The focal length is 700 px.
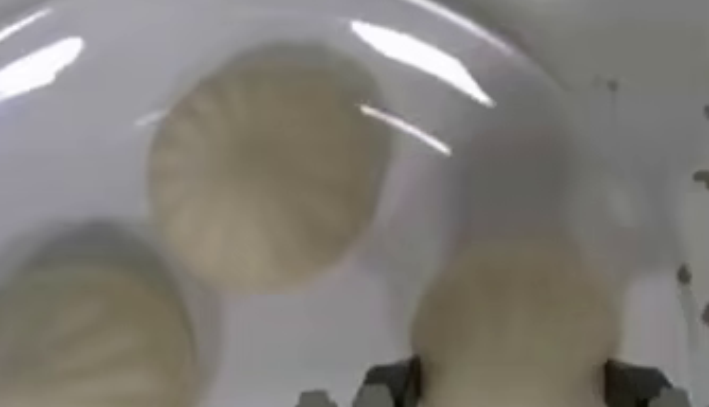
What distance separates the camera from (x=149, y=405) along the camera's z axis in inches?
10.70

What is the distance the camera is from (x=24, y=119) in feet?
0.967

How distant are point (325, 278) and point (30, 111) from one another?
0.130 meters

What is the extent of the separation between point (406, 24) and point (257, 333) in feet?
0.465

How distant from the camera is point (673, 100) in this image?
0.302m

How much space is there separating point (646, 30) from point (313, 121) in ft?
0.519

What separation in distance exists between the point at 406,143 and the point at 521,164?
5.0 cm

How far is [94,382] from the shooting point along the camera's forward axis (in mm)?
266

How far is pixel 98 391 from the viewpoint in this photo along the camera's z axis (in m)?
0.266

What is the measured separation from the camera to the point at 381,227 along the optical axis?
0.977ft

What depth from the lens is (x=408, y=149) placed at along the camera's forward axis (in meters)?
0.294

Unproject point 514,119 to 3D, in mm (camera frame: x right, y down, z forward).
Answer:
(69, -36, 292)

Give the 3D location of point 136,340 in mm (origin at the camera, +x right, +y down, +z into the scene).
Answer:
(-78, 50, 273)

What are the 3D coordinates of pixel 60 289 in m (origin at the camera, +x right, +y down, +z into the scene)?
(-0.105, 0.032, 0.276)

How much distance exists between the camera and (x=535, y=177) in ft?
0.963

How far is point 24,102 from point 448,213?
0.171 metres

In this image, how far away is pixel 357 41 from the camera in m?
0.281

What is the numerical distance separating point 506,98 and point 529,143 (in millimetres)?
22
